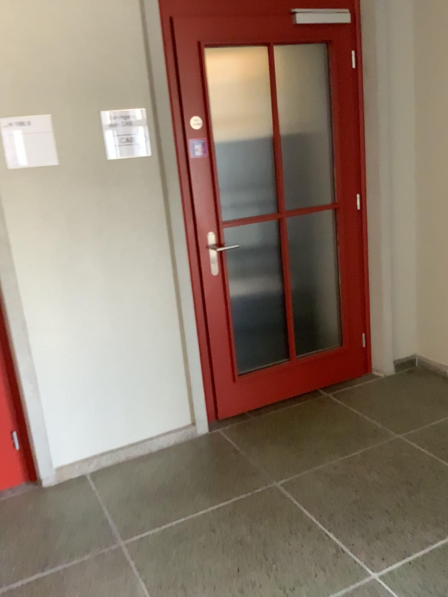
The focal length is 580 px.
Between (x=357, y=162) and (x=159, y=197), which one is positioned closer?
(x=159, y=197)

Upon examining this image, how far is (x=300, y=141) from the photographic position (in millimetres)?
3548

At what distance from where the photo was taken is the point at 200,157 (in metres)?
2.93

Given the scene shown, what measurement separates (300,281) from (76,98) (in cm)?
191

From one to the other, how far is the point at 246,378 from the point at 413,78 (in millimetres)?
1980

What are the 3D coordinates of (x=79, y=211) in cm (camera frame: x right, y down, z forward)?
(-67, -40, 267)

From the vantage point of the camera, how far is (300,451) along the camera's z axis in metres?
2.88

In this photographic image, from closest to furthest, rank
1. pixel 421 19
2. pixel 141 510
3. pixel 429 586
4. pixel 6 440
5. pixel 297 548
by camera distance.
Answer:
pixel 429 586 → pixel 297 548 → pixel 141 510 → pixel 6 440 → pixel 421 19

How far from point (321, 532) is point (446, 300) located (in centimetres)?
176

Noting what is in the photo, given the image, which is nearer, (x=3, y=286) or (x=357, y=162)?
(x=3, y=286)

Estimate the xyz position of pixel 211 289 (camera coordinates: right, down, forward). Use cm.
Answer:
(-7, -5, 310)

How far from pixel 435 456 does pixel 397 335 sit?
1.09 metres

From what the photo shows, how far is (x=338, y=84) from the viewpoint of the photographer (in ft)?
10.6

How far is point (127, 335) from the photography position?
2903 millimetres

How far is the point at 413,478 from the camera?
2577 mm

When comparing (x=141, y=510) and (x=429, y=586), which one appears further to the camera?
(x=141, y=510)

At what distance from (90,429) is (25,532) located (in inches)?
22.9

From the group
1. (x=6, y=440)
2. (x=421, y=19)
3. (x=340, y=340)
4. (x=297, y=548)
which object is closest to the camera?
(x=297, y=548)

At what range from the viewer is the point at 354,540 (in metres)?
2.23

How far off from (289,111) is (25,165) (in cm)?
157

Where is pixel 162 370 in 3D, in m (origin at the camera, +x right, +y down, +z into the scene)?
(-0.32, 0.37, 3.03)

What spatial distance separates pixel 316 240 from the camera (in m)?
3.81

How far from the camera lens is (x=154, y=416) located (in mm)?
3060
